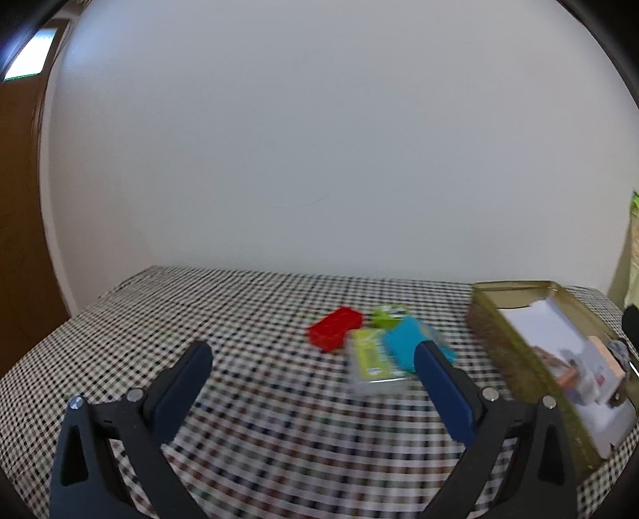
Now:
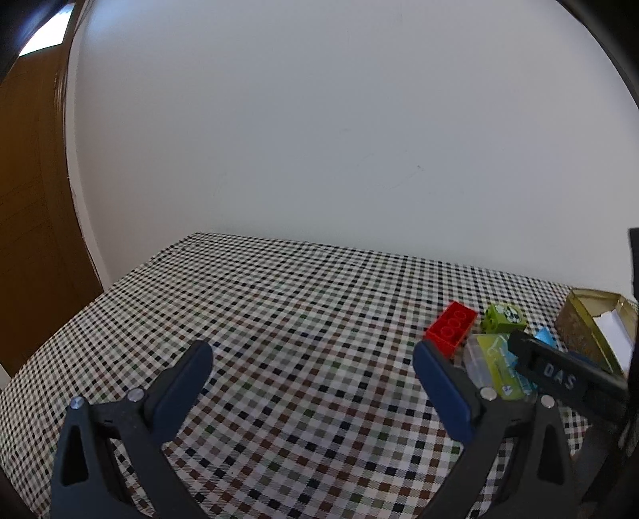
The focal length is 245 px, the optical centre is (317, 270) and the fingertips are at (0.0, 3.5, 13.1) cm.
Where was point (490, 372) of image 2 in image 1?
[362, 358]
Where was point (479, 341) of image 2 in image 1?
[355, 335]
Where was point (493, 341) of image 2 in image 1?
[369, 334]
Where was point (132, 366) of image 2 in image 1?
[116, 379]
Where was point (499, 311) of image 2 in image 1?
[383, 310]
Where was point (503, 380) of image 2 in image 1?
[372, 364]
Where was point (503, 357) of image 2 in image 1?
[377, 346]
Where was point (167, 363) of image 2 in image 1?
[145, 375]
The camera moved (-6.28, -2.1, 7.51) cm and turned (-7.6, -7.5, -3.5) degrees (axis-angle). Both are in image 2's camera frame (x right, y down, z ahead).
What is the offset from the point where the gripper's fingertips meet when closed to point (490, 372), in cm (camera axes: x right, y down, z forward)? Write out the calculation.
Match in image 1: (362, 358)
Lens distortion: too large to triangulate
Depth by eye ≈ 16.2 cm
Right of the camera ≈ 15.3 cm
Down from the camera ≈ 8.9 cm
From the fingertips = (right, down, depth) − fingertips = (15.3, 8.9, 16.2) − (0.0, 3.5, 13.1) = (15.3, 5.4, 3.1) cm
Between the fingers? no
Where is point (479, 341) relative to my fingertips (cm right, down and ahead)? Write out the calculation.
Match in image 1: (355, 335)
Lens distortion: too large to triangulate
Depth by eye ≈ 19.5 cm
Right of the camera ≈ 15.9 cm
Down from the camera ≈ 7.0 cm
From the fingertips = (right, down, depth) − fingertips = (15.9, 7.0, 19.5) − (0.0, 3.5, 13.1) = (15.9, 3.5, 6.4) cm
Between the fingers? no
